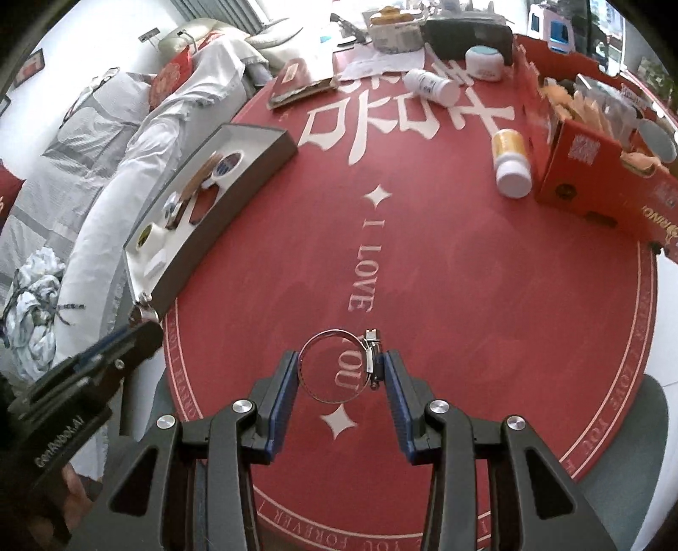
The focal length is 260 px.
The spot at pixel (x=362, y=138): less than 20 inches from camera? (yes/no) yes
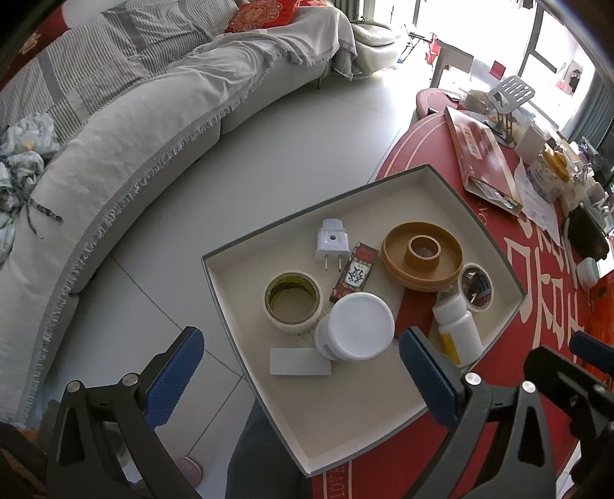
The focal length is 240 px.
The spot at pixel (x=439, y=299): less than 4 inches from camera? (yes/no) no
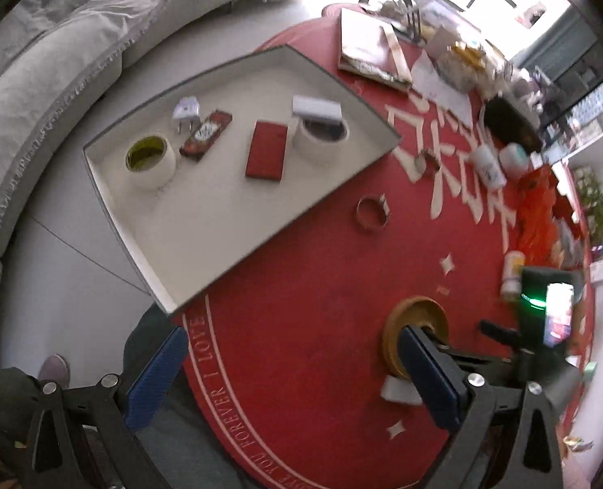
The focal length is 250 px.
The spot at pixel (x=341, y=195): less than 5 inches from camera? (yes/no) no
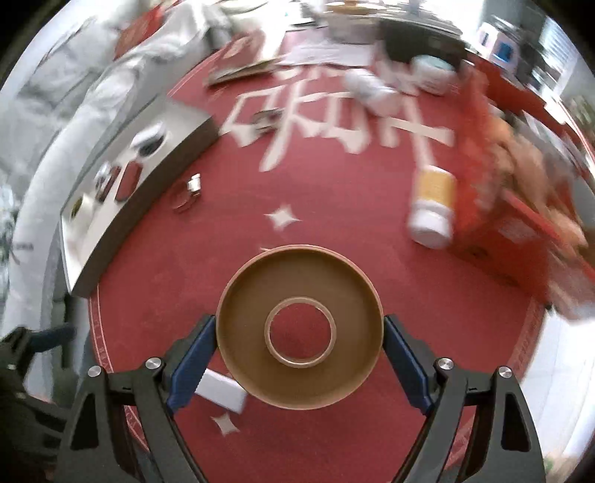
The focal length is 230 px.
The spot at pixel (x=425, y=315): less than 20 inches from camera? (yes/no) yes
